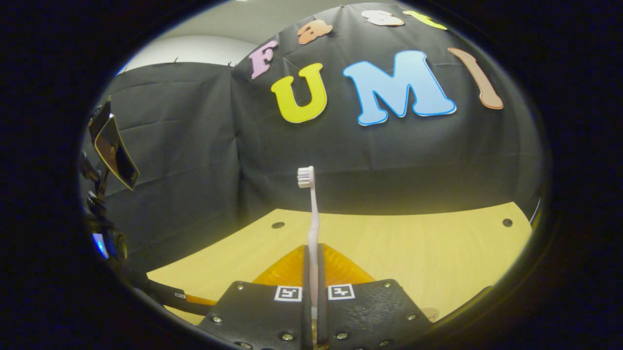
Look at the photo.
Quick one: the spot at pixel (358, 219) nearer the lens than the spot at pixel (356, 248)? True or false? False.
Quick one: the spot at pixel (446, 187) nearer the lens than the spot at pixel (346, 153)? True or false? True.
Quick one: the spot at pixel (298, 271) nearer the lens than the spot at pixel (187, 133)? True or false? True.
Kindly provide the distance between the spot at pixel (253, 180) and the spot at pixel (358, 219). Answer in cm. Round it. 67 centimeters.
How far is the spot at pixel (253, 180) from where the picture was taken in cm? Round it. 92 centimeters.
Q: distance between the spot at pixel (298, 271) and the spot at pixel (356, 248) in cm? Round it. 35 centimeters.
